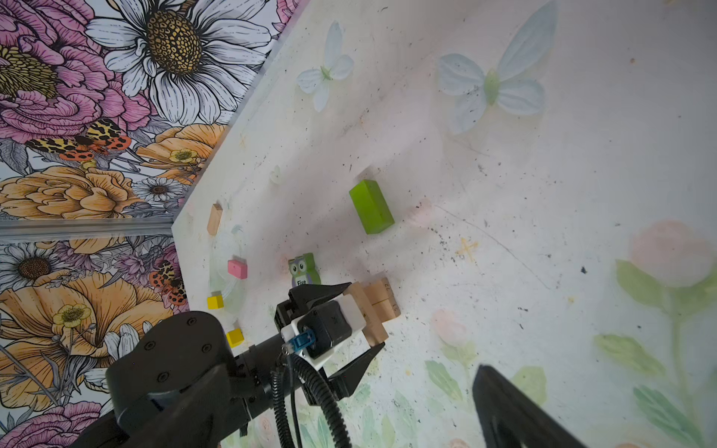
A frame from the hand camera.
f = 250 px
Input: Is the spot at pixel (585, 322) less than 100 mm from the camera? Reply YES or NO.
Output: NO
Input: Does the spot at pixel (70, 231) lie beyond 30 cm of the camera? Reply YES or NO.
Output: YES
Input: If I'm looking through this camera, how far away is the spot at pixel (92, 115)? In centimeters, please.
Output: 47 cm
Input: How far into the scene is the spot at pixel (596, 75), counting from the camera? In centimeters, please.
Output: 21 cm
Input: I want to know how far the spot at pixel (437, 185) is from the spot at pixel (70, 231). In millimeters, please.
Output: 994 mm
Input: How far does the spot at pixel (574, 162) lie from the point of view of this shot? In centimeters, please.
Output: 22 cm
